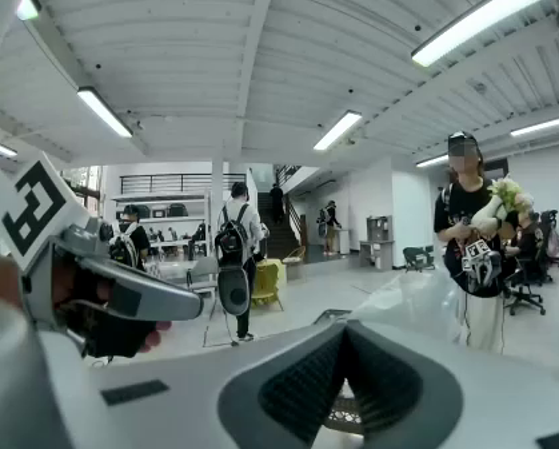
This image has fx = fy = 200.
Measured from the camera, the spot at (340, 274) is 4364 mm away.
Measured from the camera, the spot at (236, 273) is 1995 mm away.
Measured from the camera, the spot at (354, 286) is 3403 mm away.
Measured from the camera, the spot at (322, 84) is 2194 mm away.
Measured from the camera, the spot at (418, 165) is 3774 mm away.
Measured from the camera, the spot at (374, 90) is 2134 mm away.
